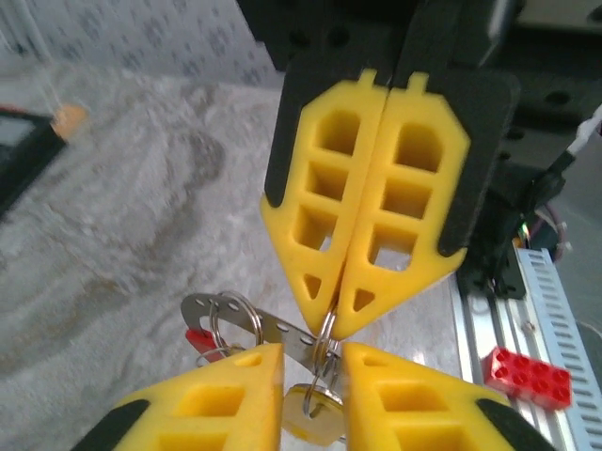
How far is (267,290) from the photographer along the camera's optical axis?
376mm

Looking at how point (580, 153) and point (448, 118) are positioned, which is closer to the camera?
point (448, 118)

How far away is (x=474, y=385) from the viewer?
6.8 cm

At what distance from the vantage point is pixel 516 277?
40.0cm

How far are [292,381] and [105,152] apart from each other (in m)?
0.381

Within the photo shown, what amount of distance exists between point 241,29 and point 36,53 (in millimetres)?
403

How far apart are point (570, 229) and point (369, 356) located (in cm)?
49.8

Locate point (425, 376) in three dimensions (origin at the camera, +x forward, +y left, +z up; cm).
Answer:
(7.1, -2.3, -2.9)

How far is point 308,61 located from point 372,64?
0.050 ft

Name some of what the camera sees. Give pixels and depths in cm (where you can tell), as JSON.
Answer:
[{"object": "red block", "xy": [527, 373], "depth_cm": 32.1}, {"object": "keyring", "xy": [255, 319]}]

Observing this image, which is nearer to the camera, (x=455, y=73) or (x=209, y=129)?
(x=455, y=73)

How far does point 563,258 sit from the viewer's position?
0.432 m

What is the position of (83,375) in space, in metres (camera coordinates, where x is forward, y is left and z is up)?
(0.311, 0.189, -0.127)

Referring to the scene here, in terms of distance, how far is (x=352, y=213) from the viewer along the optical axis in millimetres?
87

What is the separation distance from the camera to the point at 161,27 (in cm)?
63.9

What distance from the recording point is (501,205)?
0.376 metres

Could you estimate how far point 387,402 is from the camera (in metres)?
0.072

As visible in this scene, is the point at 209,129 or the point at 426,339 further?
the point at 209,129
